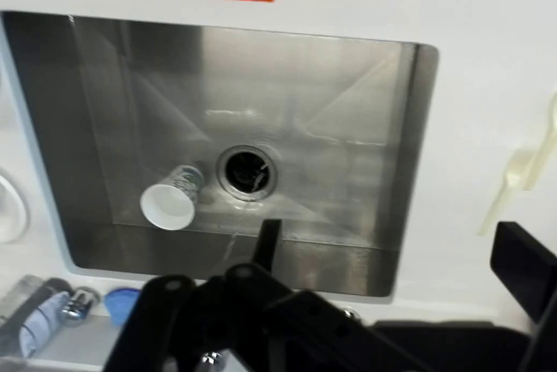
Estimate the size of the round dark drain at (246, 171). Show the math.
True span ≈ 8.6 cm
Opposite edges: (231, 156), (263, 188)
Span in pixels = √((263 − 231)² + (188 − 156)²) = 45 px
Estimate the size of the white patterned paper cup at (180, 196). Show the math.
True span ≈ 12.2 cm
Opposite edges: (149, 220), (203, 180)
Span in pixels = √((203 − 149)² + (220 − 180)²) = 67 px
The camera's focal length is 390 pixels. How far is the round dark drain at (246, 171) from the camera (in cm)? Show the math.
Distance = focal length × true span / span in pixels = 390 × 8.6 / 45 = 74.5 cm
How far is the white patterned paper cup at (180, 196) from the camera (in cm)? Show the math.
Distance = focal length × true span / span in pixels = 390 × 12.2 / 67 = 71.0 cm
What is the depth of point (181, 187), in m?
0.67
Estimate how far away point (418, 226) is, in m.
0.62
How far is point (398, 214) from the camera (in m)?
0.69
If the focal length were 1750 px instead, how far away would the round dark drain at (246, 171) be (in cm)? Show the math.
Distance = focal length × true span / span in pixels = 1750 × 8.6 / 45 = 334.4 cm
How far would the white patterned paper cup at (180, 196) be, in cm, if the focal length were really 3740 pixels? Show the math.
Distance = focal length × true span / span in pixels = 3740 × 12.2 / 67 = 681.0 cm
